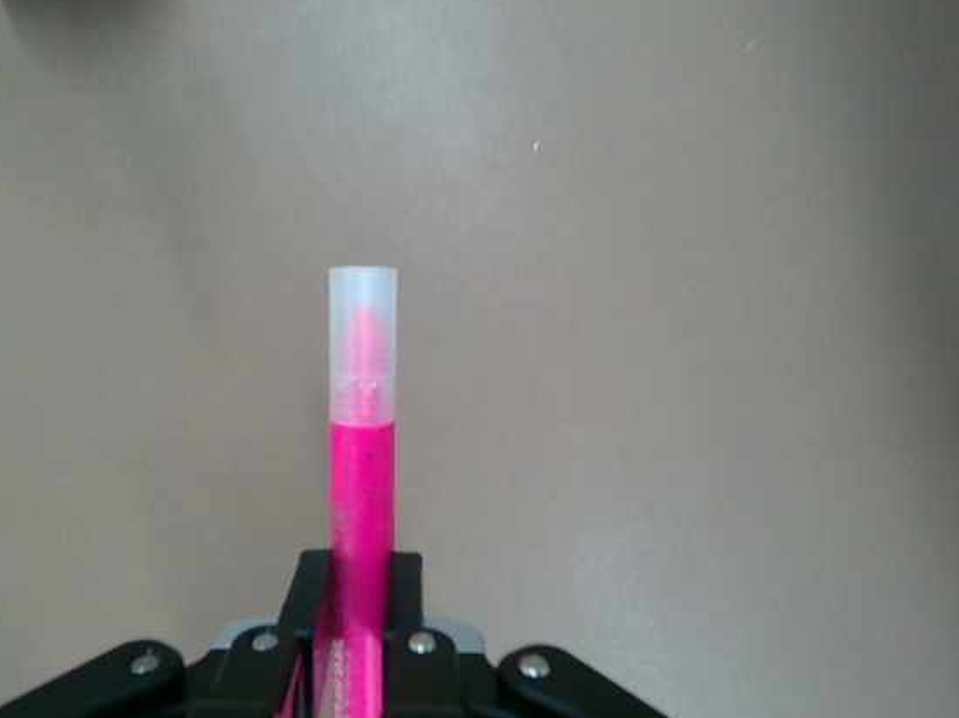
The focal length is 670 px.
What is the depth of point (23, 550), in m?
0.375
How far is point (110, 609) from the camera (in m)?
0.379
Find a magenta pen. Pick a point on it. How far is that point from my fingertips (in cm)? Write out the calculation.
Where the fingertips would meet: at (364, 595), depth ≈ 16.4 cm
Magenta pen: at (363, 292), depth ≈ 15.2 cm
Forward = object depth − fingertip depth = 15.2 − 16.4 = -1.2 cm
Right of the fingertips ≈ 0.1 cm
Down from the fingertips ≈ -7.3 cm
Distance = √(forward² + right² + down²) = √((-1.2)² + 0.1² + (-7.3)²) = 7.4 cm
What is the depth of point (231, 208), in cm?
36.3
